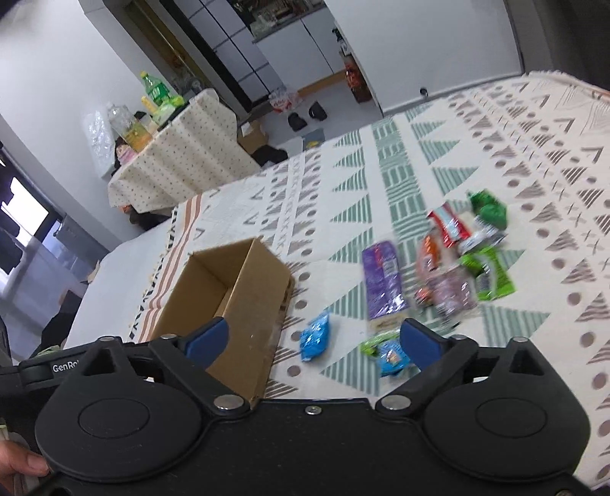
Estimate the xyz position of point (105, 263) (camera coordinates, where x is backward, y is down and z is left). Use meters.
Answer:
(-1.100, 0.061, 0.997)

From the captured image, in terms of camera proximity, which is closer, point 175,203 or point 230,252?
point 230,252

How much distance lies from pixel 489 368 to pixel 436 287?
0.20 metres

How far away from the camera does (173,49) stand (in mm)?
2381

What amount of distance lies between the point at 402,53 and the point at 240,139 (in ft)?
4.43

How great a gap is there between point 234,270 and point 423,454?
41.4 centimetres

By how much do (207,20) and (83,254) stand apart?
8.993 feet

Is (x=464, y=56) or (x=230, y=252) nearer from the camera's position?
(x=230, y=252)

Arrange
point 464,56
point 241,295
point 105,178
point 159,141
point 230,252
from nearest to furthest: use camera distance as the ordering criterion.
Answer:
1. point 241,295
2. point 230,252
3. point 159,141
4. point 464,56
5. point 105,178

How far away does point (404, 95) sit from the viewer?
1.36 m

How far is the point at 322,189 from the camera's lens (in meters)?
0.54

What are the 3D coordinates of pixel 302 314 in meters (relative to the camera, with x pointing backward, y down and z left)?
(-0.368, 0.084, 0.014)

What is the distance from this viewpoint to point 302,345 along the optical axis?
308 mm

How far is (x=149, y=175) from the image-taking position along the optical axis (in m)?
0.83

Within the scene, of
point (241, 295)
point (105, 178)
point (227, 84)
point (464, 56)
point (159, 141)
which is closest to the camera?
point (241, 295)

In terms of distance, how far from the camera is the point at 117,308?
28.83 inches

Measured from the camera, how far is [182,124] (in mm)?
811

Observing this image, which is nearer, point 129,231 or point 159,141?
point 159,141

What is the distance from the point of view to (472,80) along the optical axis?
1.19 meters

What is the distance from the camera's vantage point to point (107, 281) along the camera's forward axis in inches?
37.20

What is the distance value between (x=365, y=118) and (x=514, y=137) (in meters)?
1.41

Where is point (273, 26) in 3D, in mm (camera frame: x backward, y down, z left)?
(-2009, -2076, 366)

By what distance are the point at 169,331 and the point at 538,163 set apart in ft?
1.97
